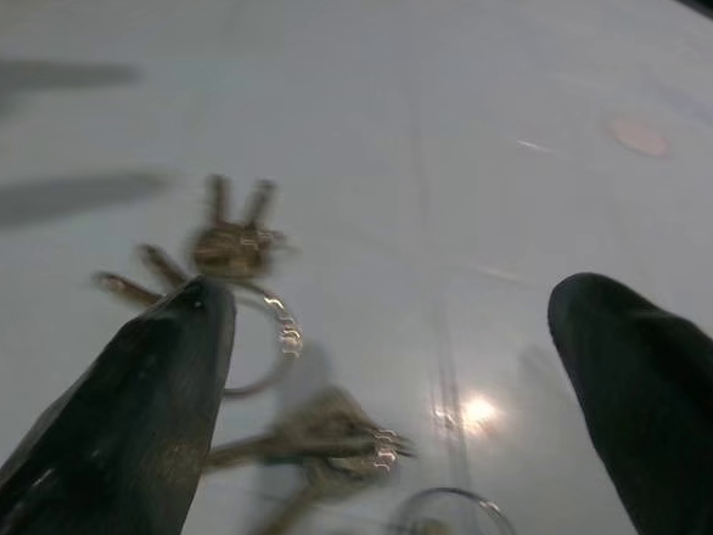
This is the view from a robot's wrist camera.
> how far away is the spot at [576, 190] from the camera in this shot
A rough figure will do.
252 mm
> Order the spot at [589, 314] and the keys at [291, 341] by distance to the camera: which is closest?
The spot at [589, 314]
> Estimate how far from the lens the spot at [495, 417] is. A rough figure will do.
159 mm
